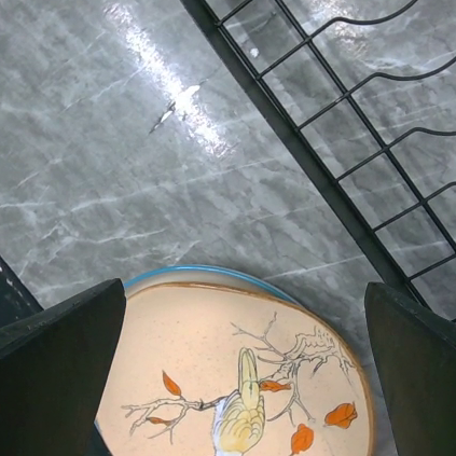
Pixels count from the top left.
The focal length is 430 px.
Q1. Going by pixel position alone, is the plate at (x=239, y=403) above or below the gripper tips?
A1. The plate at (x=239, y=403) appears below the gripper tips in the image.

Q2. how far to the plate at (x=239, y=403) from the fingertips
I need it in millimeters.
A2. That's about 179 millimeters.

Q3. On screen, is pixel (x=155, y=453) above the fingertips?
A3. No.

